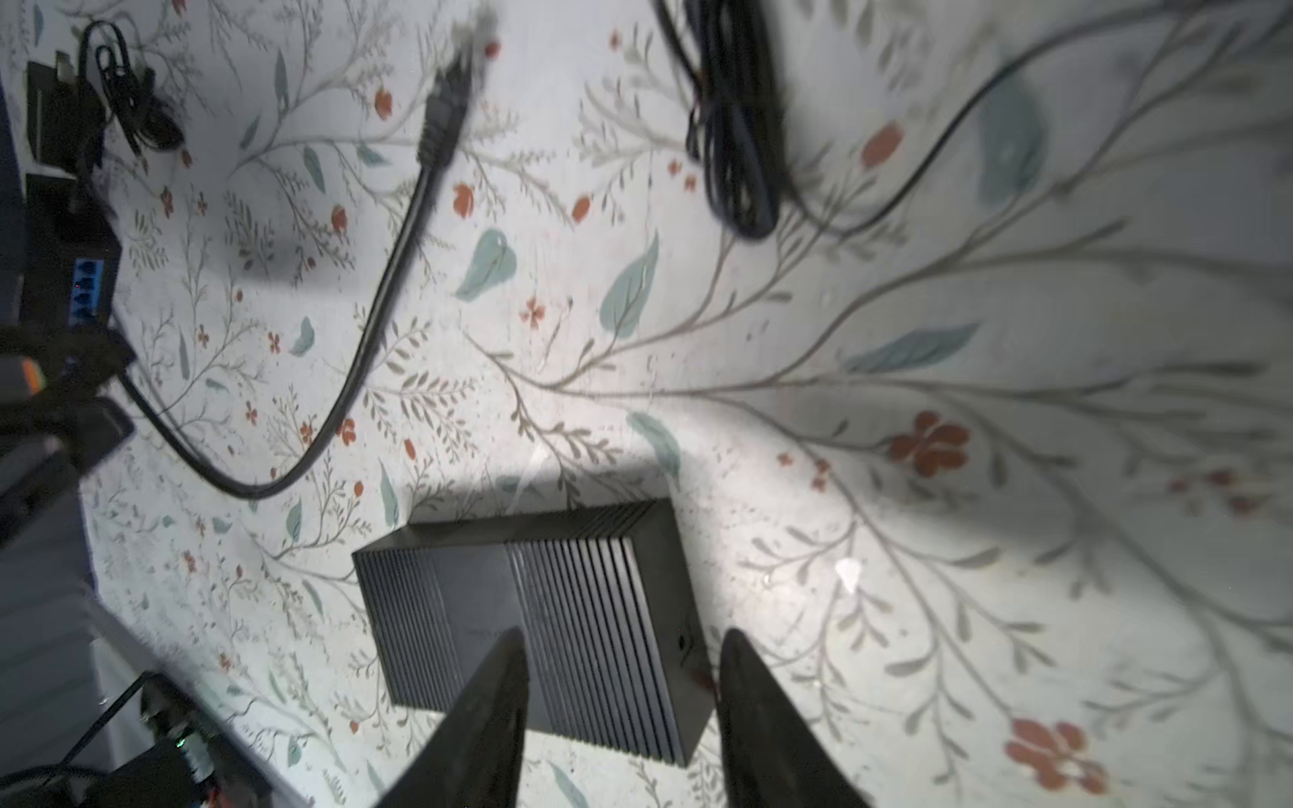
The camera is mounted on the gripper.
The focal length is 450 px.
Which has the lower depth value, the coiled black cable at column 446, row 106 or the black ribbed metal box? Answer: The black ribbed metal box is nearer the lens.
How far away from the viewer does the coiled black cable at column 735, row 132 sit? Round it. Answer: 11 centimeters.
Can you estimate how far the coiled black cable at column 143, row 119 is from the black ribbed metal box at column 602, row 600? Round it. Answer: About 35 centimeters, straight-line.
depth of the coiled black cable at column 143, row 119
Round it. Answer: The camera is 25 centimeters from the coiled black cable at column 143, row 119.
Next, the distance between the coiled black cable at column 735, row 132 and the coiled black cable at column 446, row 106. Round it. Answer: Looks like 11 centimeters.
